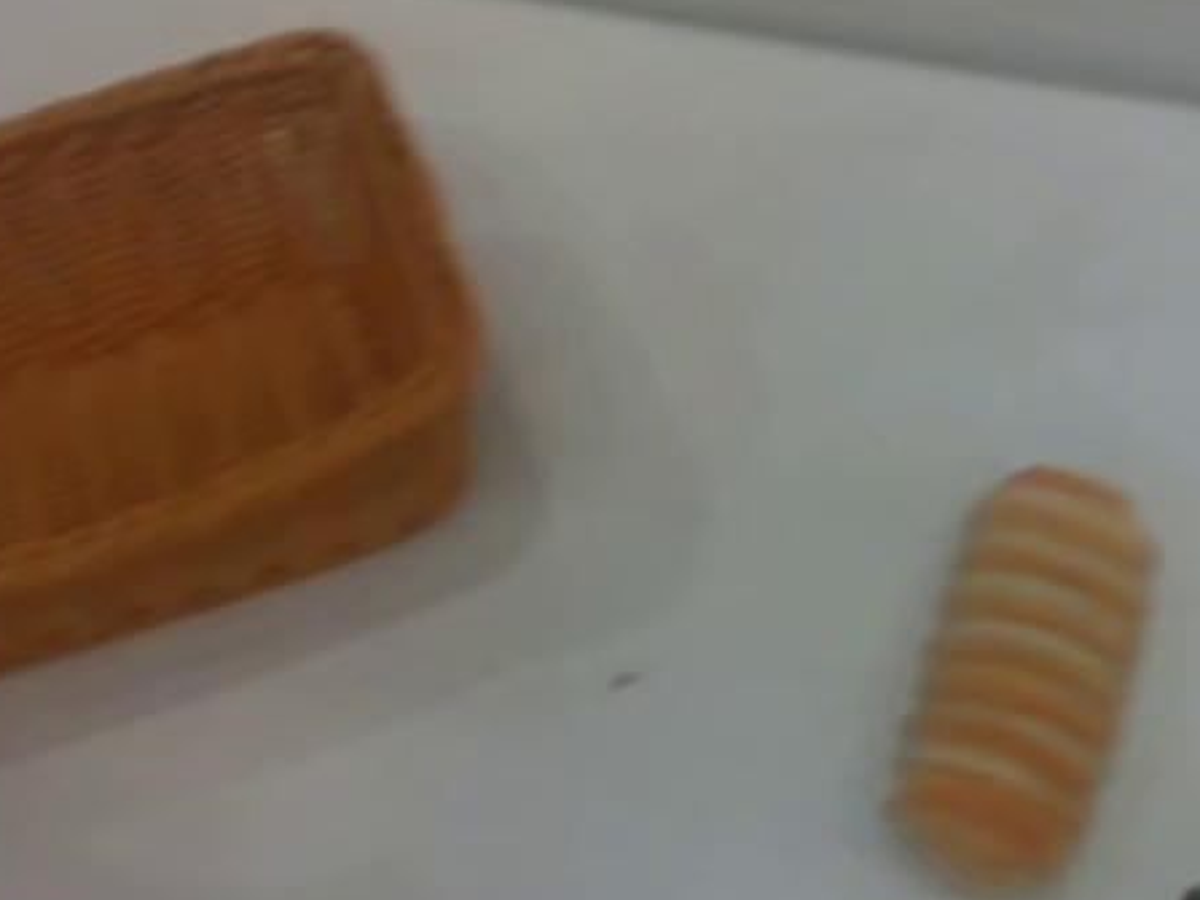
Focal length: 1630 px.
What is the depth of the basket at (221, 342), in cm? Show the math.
True size ≈ 17.7 cm
Edge pixels: (92, 96), (249, 593)
Apparent size = √((249 − 92)² + (593 − 96)²) = 521 px
Depth = focal length × true size / apparent size = 1630 × 17.7 / 521 = 55.4 cm
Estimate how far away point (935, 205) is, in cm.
66.4
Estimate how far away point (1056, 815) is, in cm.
47.0
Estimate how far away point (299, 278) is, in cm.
61.5
